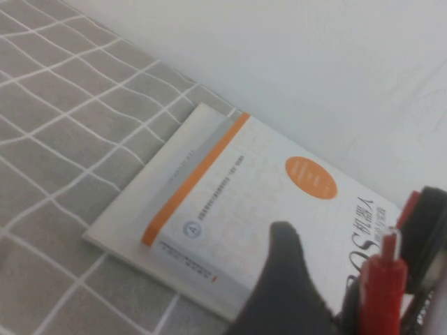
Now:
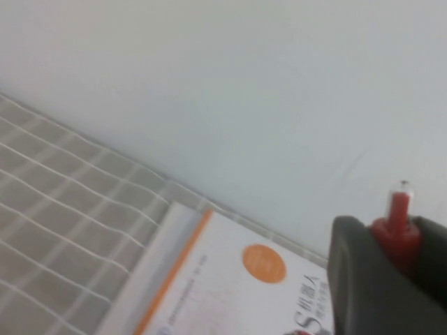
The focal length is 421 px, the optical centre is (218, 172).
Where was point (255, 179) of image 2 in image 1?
[303, 85]
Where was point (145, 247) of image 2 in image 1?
[165, 142]
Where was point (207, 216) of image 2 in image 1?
[244, 118]
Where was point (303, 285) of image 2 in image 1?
[358, 207]
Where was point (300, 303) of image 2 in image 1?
[357, 224]
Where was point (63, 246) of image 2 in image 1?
[59, 120]
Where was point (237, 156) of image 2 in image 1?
[283, 53]
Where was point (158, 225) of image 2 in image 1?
[181, 123]
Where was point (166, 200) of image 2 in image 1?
[191, 101]
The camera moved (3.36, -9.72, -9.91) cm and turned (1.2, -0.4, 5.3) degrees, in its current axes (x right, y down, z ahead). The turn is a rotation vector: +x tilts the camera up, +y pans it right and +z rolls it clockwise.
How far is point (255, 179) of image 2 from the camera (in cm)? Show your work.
Match in image 1: (303, 85)
Lens distortion: small
Corrected for the turn = (303, 85) rotated by (-1.2, 0.4, -5.3) degrees = (298, 86)
Disparity in y = 86 - 179 = -93 px
Pixels from centre = 86 - 172 = -86 px
Depth = (focal length × move down - pixels from centre × move ahead) / disparity = (421 × (-9.72) - (-86) × (-9.91)) / (-93) = (-4092.12 - 852.26) / (-93) = -4944.38 / (-93) = 53.2 cm
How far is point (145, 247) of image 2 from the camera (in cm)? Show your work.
Match in image 1: (165, 142)
Lens distortion: small
Corrected for the turn = (165, 142) rotated by (-1.2, 0.4, -5.3) degrees = (166, 156)
Disparity in y = 156 - 247 = -91 px
Pixels from centre = 156 - 172 = -16 px
Depth = (focal length × move down - pixels from centre × move ahead) / disparity = (421 × (-9.72) - (-16) × (-9.91)) / (-91) = (-4092.12 - 158.56) / (-91) = -4250.68 / (-91) = 46.7 cm
